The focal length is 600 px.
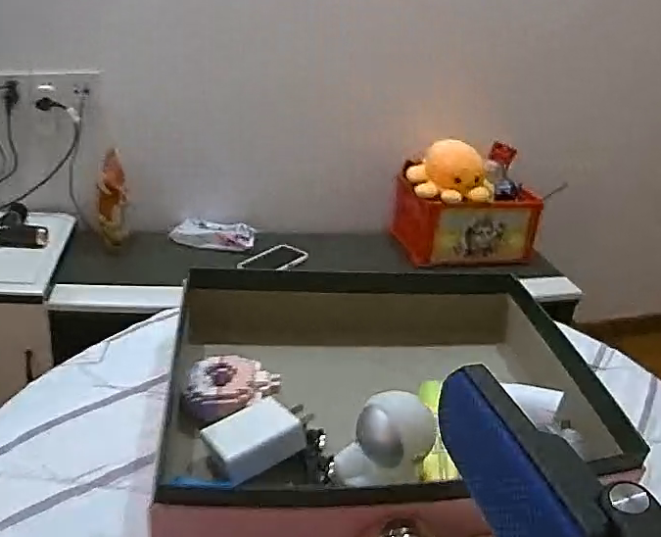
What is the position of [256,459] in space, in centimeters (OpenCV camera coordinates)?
(-3.8, 10.7, 32.6)

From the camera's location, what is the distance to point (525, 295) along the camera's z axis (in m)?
0.48

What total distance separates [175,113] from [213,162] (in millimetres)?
147

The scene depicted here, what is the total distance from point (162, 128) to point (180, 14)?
26.8 centimetres

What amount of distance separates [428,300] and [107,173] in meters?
0.94

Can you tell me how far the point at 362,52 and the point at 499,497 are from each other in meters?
1.36

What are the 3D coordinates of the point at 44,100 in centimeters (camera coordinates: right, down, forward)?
(-63.0, -37.3, 119.9)

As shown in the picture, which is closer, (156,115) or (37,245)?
(37,245)

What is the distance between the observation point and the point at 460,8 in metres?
1.35

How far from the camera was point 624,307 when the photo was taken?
1.91 metres

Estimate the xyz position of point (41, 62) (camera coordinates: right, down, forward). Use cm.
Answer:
(-63.3, -45.9, 117.6)

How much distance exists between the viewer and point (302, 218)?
4.886ft

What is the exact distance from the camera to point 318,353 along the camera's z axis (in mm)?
471

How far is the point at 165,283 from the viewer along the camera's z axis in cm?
117.9

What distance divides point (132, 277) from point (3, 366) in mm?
325

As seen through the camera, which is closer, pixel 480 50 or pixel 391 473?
pixel 391 473

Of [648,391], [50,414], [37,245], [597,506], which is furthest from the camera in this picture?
[37,245]

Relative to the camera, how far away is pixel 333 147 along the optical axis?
1429mm

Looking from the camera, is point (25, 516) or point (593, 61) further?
point (593, 61)

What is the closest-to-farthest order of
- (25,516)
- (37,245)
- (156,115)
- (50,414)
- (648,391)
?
(25,516)
(50,414)
(648,391)
(37,245)
(156,115)

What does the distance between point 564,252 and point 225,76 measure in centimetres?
111.7

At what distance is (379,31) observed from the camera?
133.4 centimetres

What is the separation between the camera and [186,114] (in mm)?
1311
